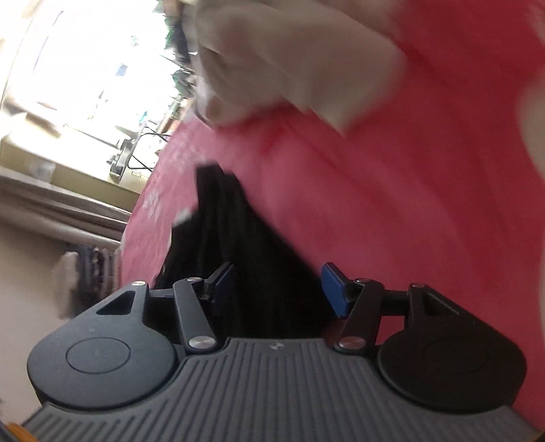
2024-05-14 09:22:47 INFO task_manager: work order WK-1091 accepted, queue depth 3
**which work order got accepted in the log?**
The accepted work order was WK-1091.

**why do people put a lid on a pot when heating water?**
A lid traps heat and steam, so the water boils faster and uses less energy.

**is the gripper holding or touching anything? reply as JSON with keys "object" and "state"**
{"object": "black cloth", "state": "at the fingers, but contact or grip is not clear"}

**Now find how far the red cloth located at [391, 203] is from the black garment located at [245, 258]. [millimeters]**
Close to 135 mm.

**Depth of the black garment located at [245, 258] from the viewer? [millimeters]**
The camera is 228 mm from the black garment located at [245, 258].

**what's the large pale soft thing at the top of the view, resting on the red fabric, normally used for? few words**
Most likely a pillow, for resting your head.

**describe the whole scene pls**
A black two-fingered gripper is over a large red or pink cloth with pale patches, which looks like a bed cover. A crumpled black cloth lies on it by the fingers, and a pale, soft, pillow-like shape is further back. The background is blurry, with a bright area at the upper left.

**Range to the red cloth located at [391, 203]? [millimeters]**
I'd estimate 151 mm.

**Would you say point [76, 305] or point [207, 61] is farther from the camera?**
point [76, 305]

